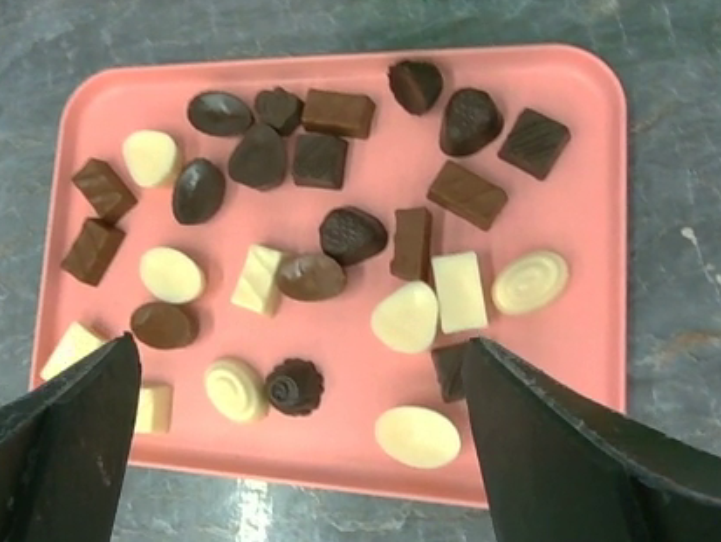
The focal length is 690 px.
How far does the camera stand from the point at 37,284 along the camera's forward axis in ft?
1.284

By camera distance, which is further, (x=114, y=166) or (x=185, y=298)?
(x=114, y=166)

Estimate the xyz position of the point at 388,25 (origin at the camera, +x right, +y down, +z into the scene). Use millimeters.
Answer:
(15, -133, 369)

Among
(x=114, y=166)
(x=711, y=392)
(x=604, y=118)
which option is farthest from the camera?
(x=114, y=166)

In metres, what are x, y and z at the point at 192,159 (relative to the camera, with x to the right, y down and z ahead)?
(-0.094, -0.062, 0.378)

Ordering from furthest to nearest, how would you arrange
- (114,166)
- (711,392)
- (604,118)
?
(114,166) > (604,118) > (711,392)

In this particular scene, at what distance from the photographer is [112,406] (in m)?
0.127

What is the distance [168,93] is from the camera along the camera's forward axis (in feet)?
1.270

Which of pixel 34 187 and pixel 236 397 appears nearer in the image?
pixel 236 397

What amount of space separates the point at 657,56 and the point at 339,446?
246mm

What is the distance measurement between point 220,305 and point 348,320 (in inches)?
2.77

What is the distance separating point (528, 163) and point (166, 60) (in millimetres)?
216

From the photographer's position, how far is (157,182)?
36.4 centimetres

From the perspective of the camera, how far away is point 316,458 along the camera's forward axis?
1.129 feet

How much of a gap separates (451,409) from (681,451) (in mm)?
248

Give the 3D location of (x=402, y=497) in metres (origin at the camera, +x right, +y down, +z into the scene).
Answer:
(0.019, 0.106, 0.325)

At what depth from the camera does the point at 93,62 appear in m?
0.404

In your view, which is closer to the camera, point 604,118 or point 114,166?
point 604,118

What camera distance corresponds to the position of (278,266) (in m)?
0.347

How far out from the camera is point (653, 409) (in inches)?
12.53

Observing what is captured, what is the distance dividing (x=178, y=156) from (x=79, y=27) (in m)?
0.125

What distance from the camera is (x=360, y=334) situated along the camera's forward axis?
1.136 feet

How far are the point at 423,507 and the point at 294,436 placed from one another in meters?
0.072
